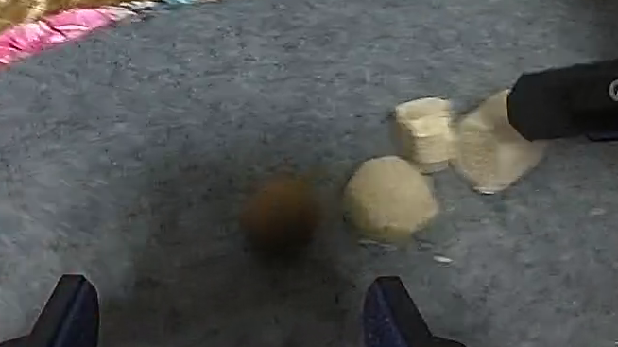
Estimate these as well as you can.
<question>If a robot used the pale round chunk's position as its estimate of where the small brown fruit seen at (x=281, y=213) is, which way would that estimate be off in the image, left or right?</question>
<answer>right</answer>
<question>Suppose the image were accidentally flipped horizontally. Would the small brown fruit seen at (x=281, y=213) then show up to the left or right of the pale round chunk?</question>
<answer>right</answer>
